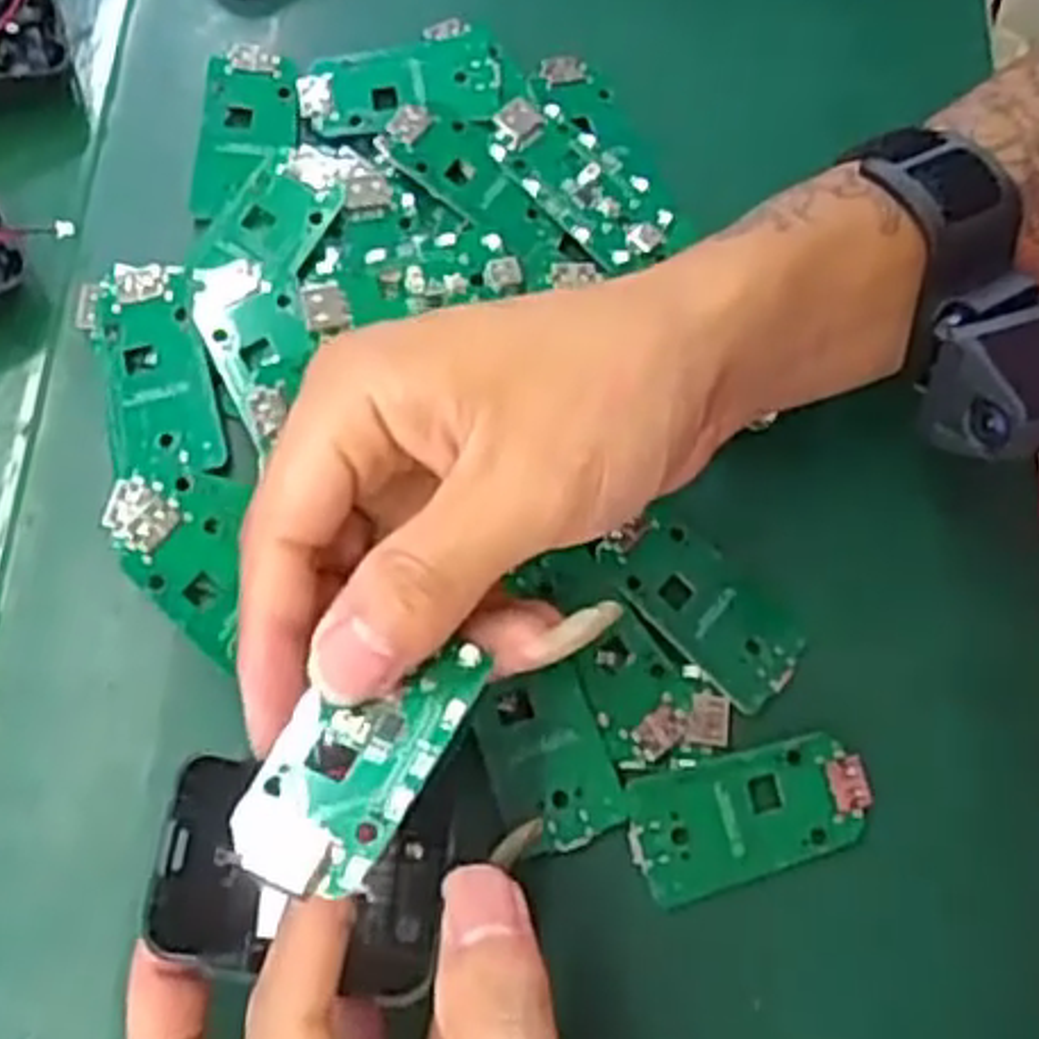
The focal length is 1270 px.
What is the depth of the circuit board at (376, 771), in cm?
25.5
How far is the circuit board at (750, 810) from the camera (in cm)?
33.4
